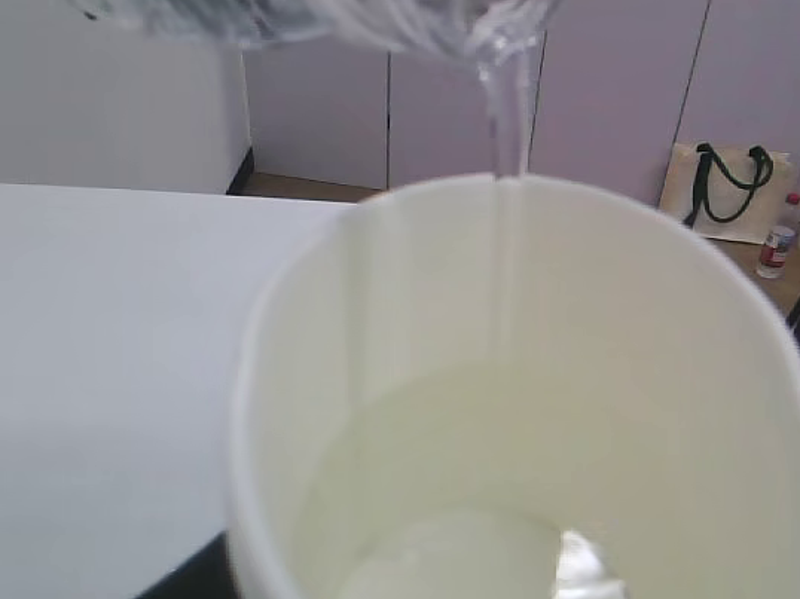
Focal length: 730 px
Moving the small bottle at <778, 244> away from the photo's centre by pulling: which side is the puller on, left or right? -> right
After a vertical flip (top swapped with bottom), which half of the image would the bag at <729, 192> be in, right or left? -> right
